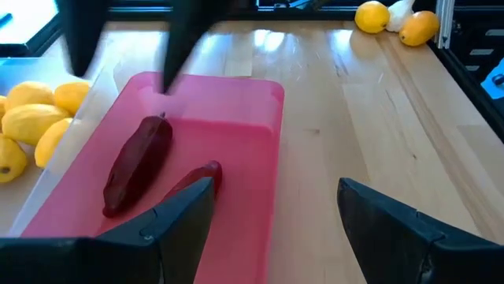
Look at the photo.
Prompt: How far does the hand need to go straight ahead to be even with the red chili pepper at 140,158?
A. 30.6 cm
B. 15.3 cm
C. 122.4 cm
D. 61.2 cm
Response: B

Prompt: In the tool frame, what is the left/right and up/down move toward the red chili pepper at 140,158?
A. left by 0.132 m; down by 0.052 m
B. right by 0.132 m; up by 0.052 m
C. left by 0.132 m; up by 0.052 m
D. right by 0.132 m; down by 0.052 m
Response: A

